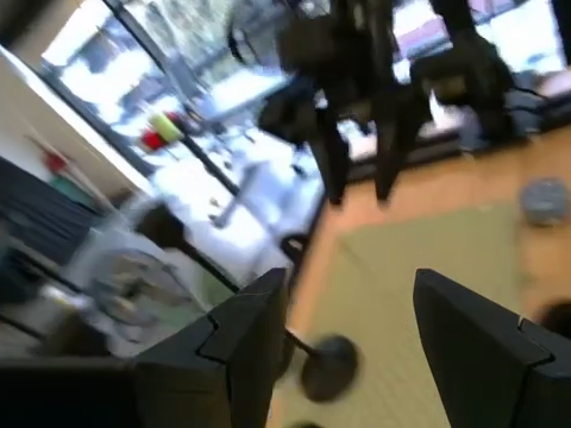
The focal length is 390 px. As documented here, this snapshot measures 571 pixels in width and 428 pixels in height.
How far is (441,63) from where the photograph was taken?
0.28m

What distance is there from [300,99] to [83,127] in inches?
215.05

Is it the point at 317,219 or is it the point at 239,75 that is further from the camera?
the point at 239,75

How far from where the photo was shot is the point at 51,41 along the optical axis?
14.961 feet

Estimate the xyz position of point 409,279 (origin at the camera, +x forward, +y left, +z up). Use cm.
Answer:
(39.6, -13.1, -7.0)

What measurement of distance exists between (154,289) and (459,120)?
91.94 inches

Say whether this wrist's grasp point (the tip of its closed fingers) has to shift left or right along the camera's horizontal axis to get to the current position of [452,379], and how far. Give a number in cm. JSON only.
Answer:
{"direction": "right", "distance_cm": 1.8}

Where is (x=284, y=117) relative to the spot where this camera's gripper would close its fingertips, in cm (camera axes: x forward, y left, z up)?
(22.7, 1.8, 10.4)

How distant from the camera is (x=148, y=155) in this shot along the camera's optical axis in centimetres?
297.8

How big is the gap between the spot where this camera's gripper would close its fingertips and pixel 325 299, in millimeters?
356

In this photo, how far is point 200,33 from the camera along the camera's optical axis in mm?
4042

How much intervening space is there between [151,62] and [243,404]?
4.93m

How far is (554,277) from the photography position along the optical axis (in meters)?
0.44

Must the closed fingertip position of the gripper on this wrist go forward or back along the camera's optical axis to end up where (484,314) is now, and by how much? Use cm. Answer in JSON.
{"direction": "back", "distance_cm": 3.5}

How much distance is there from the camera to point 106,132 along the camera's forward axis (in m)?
5.15

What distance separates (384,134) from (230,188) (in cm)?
325.8

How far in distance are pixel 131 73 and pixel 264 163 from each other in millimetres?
2166

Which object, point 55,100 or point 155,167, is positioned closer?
point 55,100

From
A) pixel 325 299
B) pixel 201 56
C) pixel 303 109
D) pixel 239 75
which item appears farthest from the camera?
pixel 201 56

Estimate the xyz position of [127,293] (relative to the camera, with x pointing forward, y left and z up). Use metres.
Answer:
(2.594, 1.027, -0.519)

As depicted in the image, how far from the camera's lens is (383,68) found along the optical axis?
28.2 cm

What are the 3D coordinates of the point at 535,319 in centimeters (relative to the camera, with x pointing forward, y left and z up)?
(42.2, -29.1, -12.2)

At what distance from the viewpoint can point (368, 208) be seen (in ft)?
2.49

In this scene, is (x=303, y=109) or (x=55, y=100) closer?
(x=303, y=109)

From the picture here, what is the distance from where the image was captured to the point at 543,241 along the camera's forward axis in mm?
485

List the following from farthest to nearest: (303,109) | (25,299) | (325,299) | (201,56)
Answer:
(201,56) > (25,299) > (325,299) > (303,109)

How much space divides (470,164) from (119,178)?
17.551 feet
